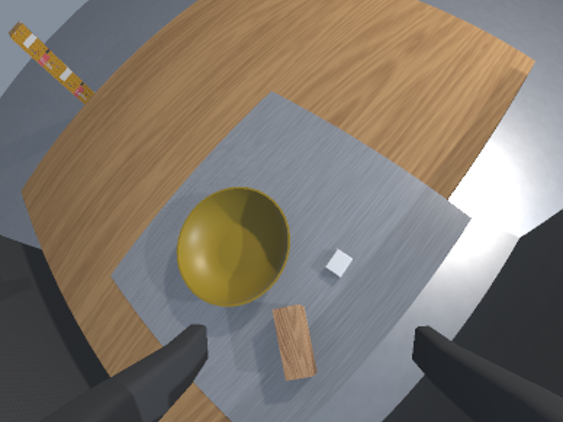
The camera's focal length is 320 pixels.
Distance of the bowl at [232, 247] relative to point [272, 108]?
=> About 0.266 m apart.
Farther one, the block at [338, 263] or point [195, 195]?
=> point [195, 195]
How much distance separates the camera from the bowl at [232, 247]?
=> 0.487 m or so.
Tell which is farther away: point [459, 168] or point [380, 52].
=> The farther one is point [380, 52].
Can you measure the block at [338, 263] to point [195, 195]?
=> Roughly 0.275 m.
